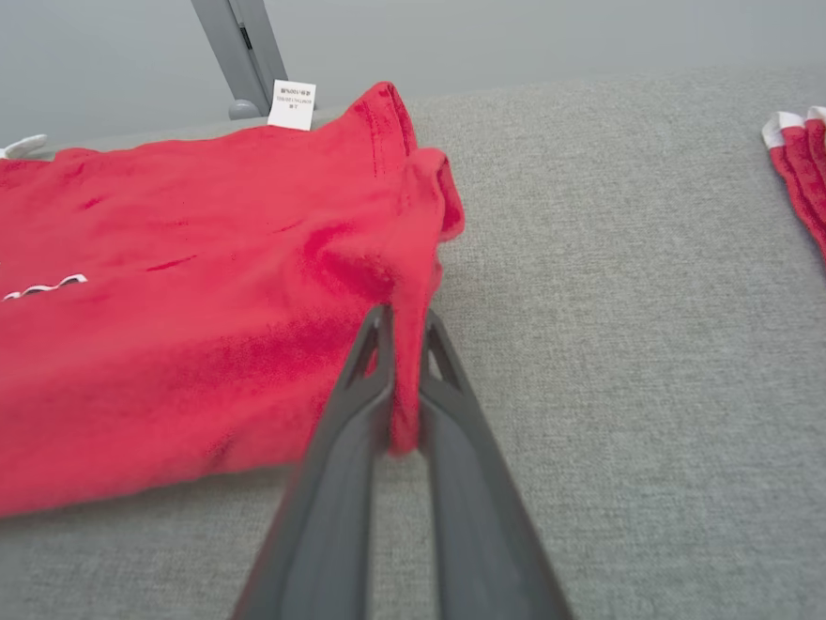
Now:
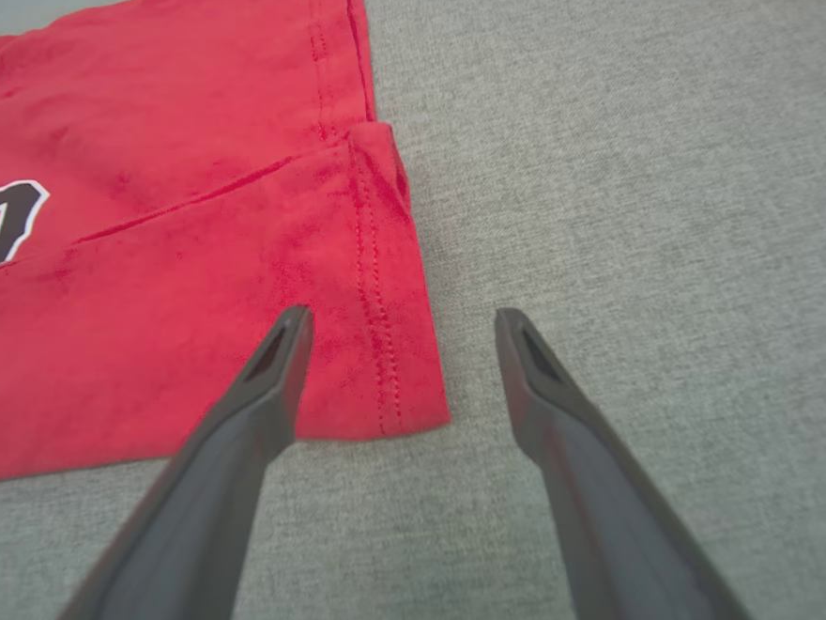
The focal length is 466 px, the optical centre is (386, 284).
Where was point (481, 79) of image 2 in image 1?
[694, 587]
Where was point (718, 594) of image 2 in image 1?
on the gripper
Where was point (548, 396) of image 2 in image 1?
on the gripper
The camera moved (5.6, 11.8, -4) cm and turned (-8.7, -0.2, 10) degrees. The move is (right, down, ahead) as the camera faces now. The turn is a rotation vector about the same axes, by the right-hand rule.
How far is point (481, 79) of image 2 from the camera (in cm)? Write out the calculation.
In image 1: (694, 587)
Lens distortion: too large to triangulate
Estimated depth ≈ 16.5 cm
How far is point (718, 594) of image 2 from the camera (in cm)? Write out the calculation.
In image 1: it moves with the camera, so can't triangulate
Estimated depth ≈ 5.2 cm
